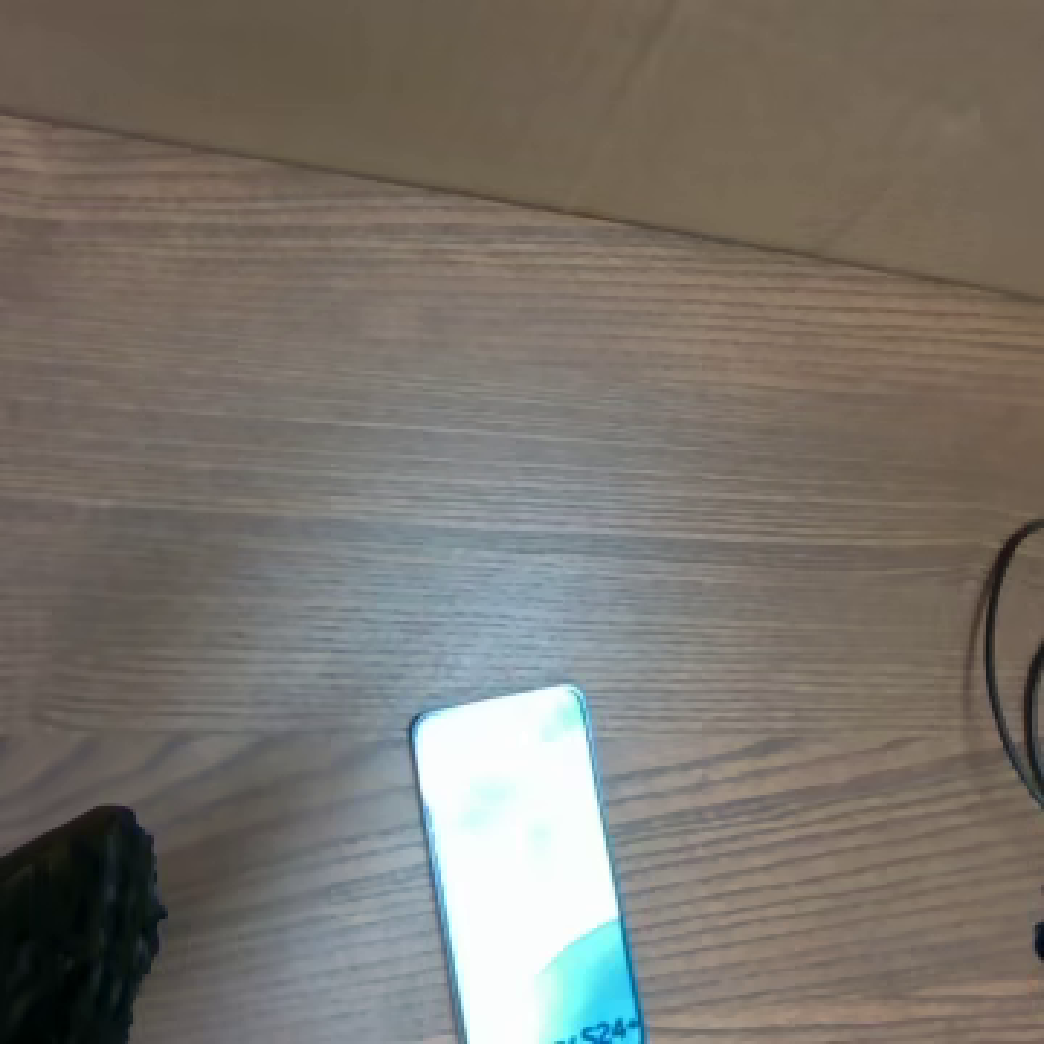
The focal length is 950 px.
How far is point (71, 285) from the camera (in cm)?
39.0
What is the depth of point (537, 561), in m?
0.43
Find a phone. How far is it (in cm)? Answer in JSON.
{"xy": [540, 961], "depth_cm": 38.9}
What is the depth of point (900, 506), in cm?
50.2
